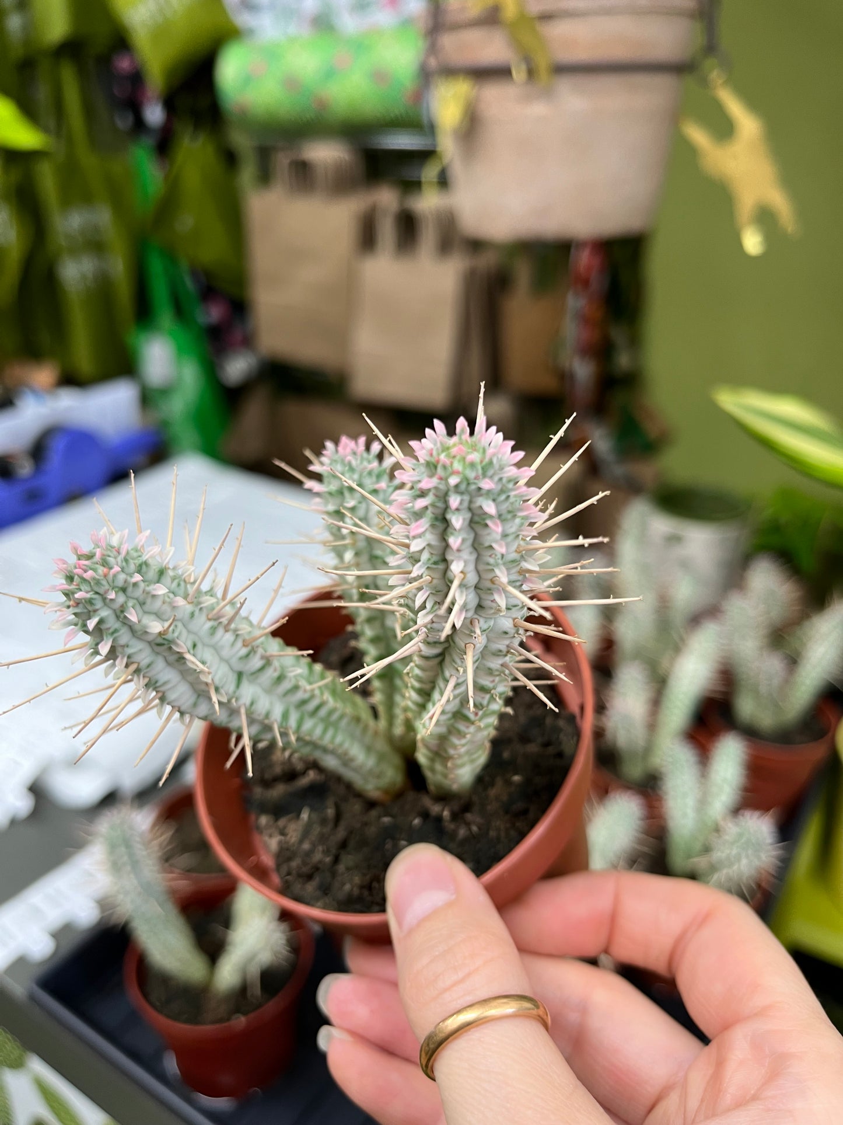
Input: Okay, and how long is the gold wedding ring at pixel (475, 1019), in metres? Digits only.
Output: 0.019
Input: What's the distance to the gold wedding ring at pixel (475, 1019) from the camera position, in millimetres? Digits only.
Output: 129
